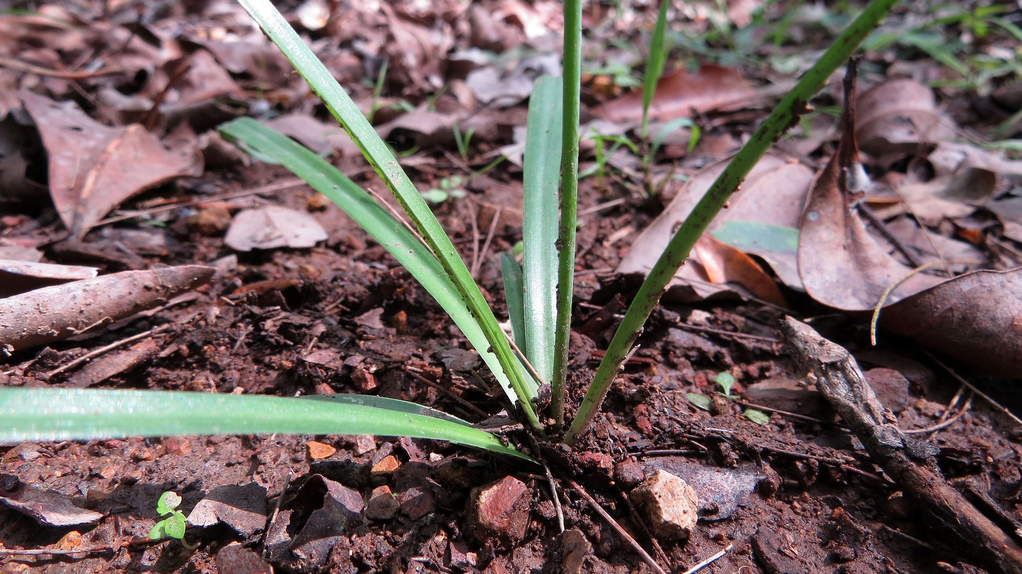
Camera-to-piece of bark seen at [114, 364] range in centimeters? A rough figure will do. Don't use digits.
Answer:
Eighteen centimetres
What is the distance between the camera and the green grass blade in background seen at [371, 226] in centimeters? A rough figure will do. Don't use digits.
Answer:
Seventeen centimetres
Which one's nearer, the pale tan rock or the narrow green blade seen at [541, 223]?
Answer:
The pale tan rock
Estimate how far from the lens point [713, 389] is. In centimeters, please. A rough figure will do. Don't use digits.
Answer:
Eighteen centimetres
